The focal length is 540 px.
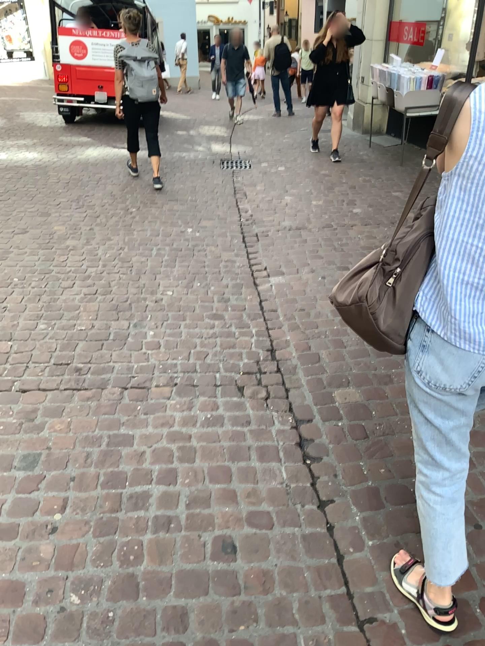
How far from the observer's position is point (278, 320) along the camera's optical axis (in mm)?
3102

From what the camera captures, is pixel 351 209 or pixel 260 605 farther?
pixel 351 209

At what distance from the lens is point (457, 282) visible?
1.04 metres

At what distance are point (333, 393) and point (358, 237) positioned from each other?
2.11 meters

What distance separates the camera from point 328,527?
1.82 meters

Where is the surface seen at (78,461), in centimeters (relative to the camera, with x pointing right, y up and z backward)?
(-62, -55, -203)

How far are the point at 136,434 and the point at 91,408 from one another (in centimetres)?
27

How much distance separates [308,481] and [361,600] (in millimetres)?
487

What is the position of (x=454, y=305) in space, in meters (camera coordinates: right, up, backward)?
(0.42, 0.02, -1.06)

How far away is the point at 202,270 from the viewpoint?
3.73 meters

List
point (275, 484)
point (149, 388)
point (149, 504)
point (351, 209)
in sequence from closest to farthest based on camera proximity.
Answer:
point (149, 504) < point (275, 484) < point (149, 388) < point (351, 209)

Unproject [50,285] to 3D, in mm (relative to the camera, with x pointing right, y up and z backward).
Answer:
(-1209, 195, -3404)

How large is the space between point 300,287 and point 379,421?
4.48 feet

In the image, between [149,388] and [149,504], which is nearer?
[149,504]

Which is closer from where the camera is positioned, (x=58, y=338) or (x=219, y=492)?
(x=219, y=492)

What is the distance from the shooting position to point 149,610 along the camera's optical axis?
4.99 ft

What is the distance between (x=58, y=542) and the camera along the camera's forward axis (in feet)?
5.61

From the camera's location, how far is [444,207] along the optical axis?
1024mm

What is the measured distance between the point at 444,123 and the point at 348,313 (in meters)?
0.42

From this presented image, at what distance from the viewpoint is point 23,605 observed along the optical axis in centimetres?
152

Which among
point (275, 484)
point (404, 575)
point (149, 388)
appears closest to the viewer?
point (404, 575)

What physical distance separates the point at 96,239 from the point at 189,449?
8.09 ft

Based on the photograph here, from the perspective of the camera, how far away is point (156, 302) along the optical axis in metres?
3.26
